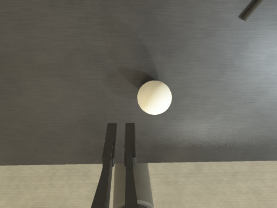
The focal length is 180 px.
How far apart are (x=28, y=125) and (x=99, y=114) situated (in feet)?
0.36

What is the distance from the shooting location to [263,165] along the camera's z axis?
2.604ft

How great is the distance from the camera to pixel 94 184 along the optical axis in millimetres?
672

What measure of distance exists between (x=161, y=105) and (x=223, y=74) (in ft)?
0.33

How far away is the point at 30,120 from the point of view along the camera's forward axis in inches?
10.32

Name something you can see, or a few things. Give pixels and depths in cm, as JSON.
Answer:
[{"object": "ball", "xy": [154, 97], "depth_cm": 20.9}]

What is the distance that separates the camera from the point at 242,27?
21.2cm

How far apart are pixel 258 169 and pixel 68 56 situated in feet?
2.86

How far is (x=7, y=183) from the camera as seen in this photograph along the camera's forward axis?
0.66m

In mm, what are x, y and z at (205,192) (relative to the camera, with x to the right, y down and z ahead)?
(246, 323, 675)

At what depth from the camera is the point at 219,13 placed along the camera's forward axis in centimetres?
20.2

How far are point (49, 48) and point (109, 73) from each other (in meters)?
0.07

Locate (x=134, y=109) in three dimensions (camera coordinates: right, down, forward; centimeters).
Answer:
(-0.6, 0.8, 26.5)

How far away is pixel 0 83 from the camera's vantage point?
8.93 inches

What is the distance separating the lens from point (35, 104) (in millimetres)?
248
